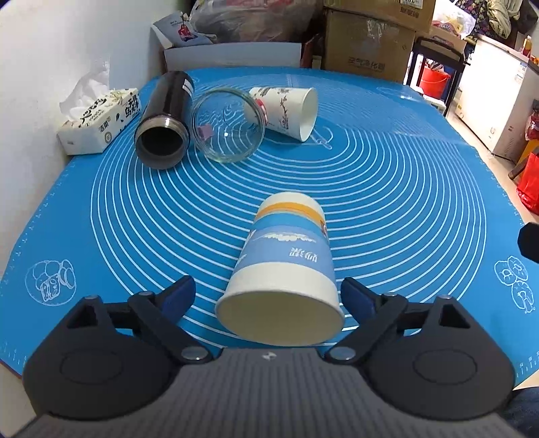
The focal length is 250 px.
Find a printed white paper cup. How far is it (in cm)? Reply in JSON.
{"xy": [279, 298], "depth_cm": 10.5}
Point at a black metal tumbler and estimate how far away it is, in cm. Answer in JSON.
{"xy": [161, 135], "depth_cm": 25.2}
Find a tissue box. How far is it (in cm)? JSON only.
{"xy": [101, 122], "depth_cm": 27.9}
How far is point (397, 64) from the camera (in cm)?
53.9
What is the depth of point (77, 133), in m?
0.269
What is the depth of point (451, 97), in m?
0.597
